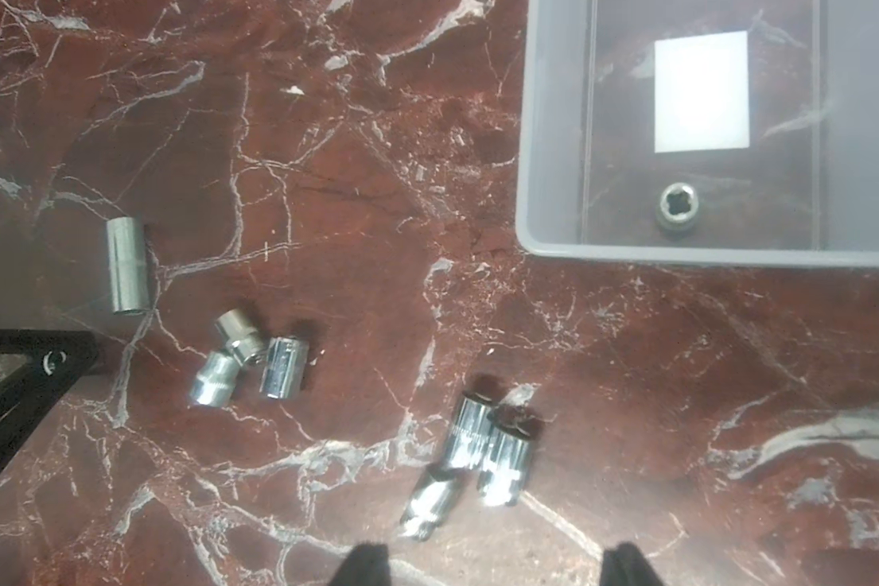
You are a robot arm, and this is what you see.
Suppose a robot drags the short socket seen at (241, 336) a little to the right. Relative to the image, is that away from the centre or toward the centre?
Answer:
Toward the centre.
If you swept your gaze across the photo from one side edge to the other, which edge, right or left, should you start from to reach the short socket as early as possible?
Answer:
Left.
